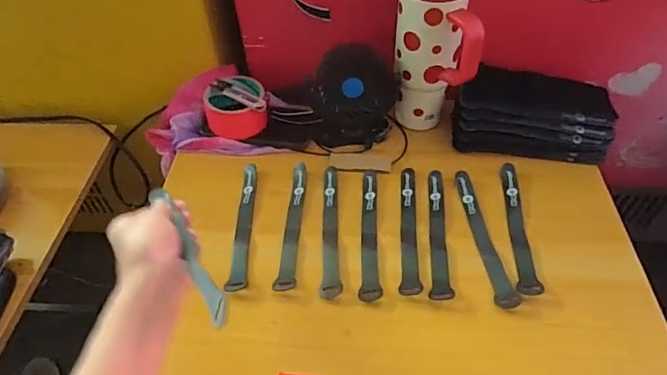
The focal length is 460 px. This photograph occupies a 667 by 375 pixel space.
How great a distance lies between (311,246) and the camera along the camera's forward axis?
568mm

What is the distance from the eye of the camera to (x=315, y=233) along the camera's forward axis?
58.0 centimetres

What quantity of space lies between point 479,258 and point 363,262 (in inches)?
5.33

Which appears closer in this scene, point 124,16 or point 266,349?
point 266,349

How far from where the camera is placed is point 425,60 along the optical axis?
60.1 centimetres

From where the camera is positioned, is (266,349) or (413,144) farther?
(413,144)

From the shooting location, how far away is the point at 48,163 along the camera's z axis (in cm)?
75.8

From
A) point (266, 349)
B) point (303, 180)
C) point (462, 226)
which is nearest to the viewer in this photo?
point (266, 349)

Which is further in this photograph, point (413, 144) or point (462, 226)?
point (413, 144)

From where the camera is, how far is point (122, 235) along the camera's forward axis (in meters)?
0.400

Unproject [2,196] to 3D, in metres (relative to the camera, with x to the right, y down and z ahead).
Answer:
(-0.483, 0.012, 0.679)

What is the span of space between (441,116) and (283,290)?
366mm

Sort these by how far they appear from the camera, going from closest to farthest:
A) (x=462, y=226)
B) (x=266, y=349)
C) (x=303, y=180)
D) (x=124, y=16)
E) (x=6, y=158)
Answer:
1. (x=266, y=349)
2. (x=462, y=226)
3. (x=303, y=180)
4. (x=6, y=158)
5. (x=124, y=16)

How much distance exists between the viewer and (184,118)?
0.707 m

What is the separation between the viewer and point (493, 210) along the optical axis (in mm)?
591

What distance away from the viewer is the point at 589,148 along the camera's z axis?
633 millimetres

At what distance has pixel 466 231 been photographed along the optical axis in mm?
572

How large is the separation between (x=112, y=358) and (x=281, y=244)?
25.7cm

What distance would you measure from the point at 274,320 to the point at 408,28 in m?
0.389

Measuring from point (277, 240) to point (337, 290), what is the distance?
104mm

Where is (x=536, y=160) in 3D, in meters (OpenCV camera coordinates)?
(0.279, -0.037, 0.637)

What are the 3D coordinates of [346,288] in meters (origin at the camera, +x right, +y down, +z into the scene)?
(0.015, 0.113, 0.522)

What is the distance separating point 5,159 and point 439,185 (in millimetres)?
649
